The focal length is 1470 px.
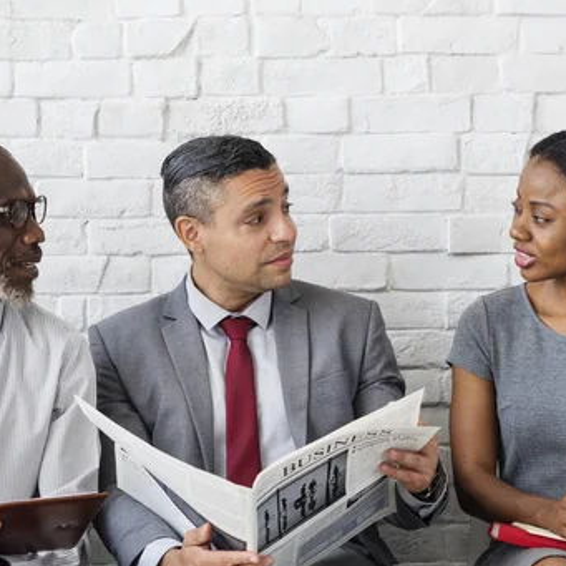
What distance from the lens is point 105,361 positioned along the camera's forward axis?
2825 mm

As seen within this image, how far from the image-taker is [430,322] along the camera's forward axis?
3.15 metres

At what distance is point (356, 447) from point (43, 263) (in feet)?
3.29

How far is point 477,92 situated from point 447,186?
0.21 m

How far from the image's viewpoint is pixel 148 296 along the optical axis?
3123 millimetres

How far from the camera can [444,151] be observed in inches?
123

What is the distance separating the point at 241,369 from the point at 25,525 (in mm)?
606

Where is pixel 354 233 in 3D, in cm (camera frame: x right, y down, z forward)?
(15, -11, 313)

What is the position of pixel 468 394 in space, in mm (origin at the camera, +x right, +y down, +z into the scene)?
(360, 216, 2859)

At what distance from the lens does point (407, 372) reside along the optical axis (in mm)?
3154

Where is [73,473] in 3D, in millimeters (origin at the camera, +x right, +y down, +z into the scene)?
(-384, 351, 2685)

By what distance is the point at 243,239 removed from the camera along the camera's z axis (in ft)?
9.13

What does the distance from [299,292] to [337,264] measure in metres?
0.26

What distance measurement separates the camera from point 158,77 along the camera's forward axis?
3.09 meters

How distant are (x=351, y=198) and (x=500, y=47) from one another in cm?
45

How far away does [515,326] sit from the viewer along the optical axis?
2.88m

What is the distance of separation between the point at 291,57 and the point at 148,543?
1.11 meters

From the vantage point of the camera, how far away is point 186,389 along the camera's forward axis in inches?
109
